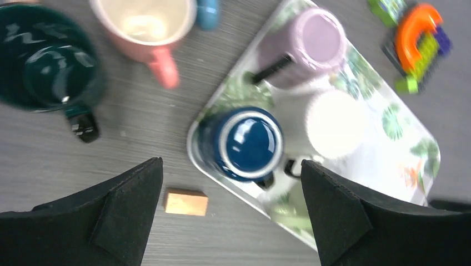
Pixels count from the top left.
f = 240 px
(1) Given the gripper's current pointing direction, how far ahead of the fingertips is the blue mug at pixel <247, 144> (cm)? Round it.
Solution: 7
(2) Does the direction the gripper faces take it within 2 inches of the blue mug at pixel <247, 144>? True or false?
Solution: false
